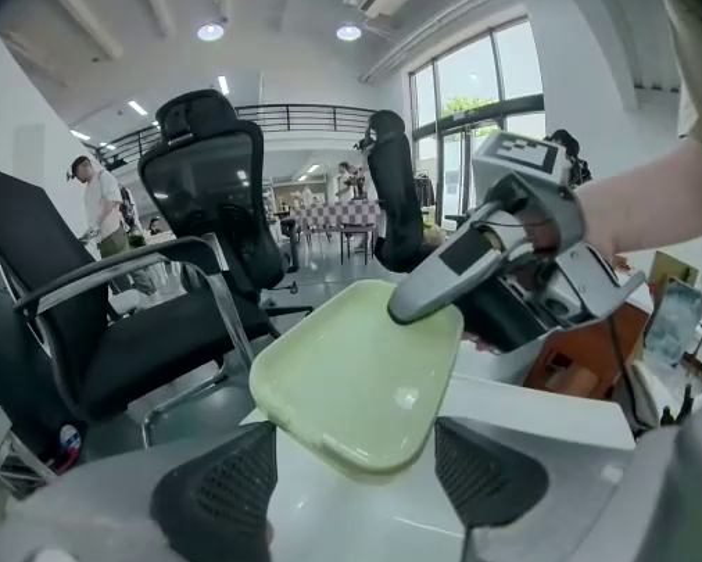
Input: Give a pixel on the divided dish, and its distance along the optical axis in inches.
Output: divided dish not visible
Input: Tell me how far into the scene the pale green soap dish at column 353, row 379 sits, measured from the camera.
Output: about 4.0 inches
